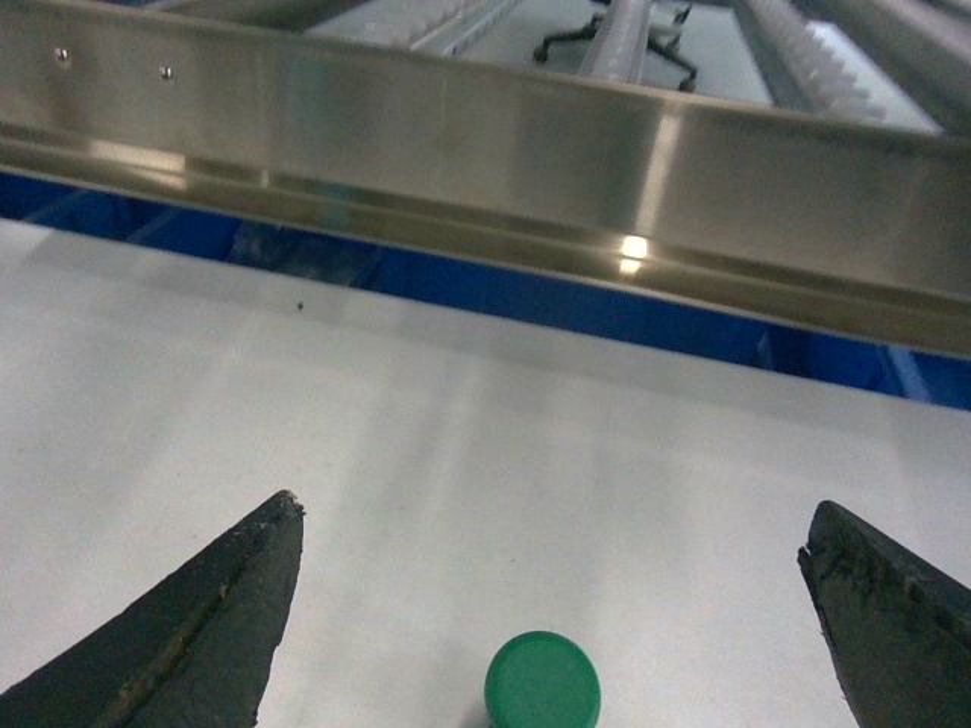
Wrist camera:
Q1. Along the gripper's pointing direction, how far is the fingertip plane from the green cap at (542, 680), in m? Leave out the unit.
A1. 0.041

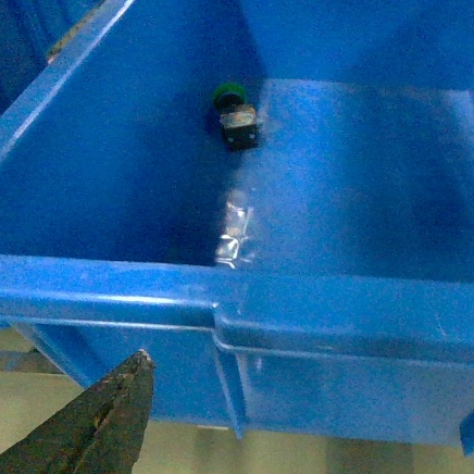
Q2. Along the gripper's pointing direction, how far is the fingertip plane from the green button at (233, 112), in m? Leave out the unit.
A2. 0.410

